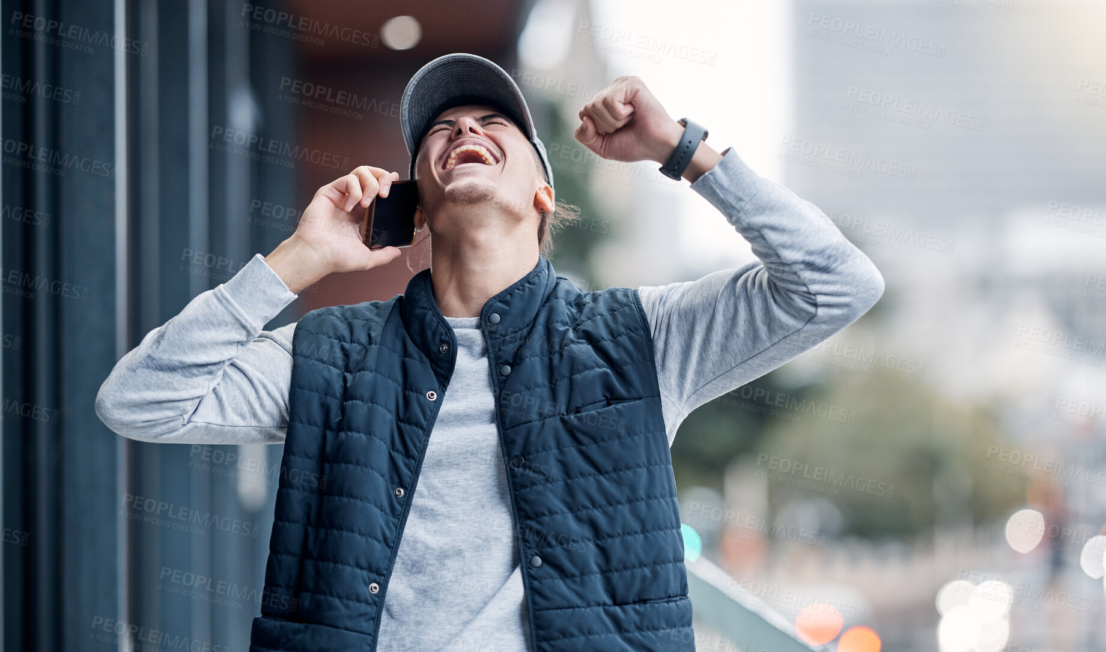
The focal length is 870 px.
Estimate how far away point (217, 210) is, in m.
1.862
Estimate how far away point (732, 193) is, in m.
0.969
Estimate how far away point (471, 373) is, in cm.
106.8
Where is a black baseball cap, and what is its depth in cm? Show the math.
Location: (459, 92)
Edge pixels: (404, 92), (528, 108)
Size in the image = sqrt((528 - 404)**2 + (108 - 92)**2) = 125 px
Physical size ~ 18.0 cm
Distance from the camera = focal length * physical size / size in the image = 870 * 18.0 / 125 = 125.3 cm
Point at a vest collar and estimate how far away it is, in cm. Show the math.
Location: (500, 305)
Edge pixels: (407, 331), (552, 291)
Size in the image = sqrt((552 - 407)**2 + (331 - 291)**2) = 150 px
Physical size ~ 18.9 cm
Distance from the camera = focal length * physical size / size in the image = 870 * 18.9 / 150 = 109.6 cm
